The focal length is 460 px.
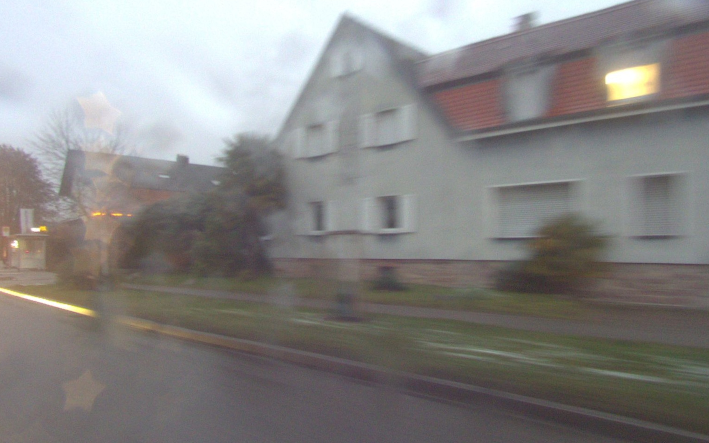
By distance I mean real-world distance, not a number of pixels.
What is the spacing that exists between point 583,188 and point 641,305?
3041 millimetres

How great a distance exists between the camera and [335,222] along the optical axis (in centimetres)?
1671

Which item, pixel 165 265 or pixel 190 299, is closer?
pixel 190 299

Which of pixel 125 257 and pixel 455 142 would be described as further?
pixel 125 257

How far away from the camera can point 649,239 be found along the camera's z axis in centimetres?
1176

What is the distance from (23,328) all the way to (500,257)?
11852mm

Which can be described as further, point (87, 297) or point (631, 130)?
point (87, 297)

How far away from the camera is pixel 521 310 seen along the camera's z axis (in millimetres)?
10445

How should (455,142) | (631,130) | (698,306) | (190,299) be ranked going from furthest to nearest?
(455,142) > (190,299) > (631,130) > (698,306)

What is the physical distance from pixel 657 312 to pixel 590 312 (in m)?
1.74

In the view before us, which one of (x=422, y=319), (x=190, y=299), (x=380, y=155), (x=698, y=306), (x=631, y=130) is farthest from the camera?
(x=380, y=155)

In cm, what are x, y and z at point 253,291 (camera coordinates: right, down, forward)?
(-336, 226, 1501)

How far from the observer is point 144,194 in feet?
142

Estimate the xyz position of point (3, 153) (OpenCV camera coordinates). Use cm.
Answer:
(-4929, -939, 6153)

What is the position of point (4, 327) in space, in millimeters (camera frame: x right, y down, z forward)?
(-7289, 2147, 8998)

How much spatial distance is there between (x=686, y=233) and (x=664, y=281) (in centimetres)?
116

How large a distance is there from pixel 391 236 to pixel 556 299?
5429 mm

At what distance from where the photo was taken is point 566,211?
507 inches

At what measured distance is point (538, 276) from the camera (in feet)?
40.9

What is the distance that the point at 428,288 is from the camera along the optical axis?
46.6 ft

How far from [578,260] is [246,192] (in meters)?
10.4

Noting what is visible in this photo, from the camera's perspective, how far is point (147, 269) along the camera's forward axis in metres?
28.3

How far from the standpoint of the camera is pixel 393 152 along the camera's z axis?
15.5 metres
